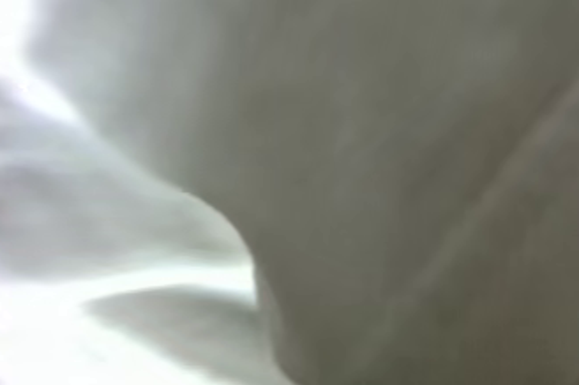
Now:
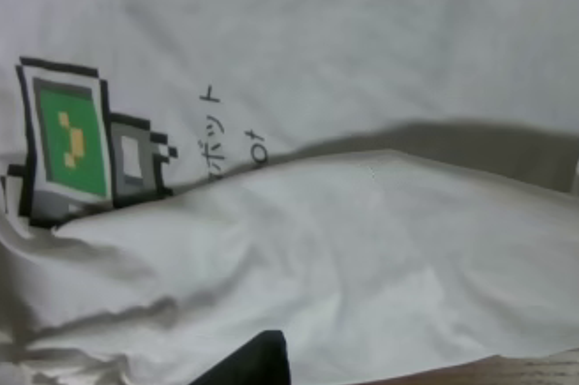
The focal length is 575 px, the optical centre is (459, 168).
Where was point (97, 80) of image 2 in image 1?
out of view
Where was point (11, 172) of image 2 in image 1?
out of view
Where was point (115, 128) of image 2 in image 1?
out of view
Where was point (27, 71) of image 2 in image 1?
out of view
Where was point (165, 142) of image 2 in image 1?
out of view
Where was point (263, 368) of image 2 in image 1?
on the gripper
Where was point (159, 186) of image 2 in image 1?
out of view
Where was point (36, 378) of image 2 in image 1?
out of view
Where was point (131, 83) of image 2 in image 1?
out of view
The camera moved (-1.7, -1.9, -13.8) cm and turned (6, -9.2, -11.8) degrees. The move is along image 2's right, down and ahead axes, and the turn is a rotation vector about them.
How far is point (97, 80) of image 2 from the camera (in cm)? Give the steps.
Same point in image 1: out of view, so can't triangulate
Depth by eye ≈ 32.3 cm
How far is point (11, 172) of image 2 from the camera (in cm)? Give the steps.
Same point in image 1: out of view, so can't triangulate
Depth by eye ≈ 37.9 cm
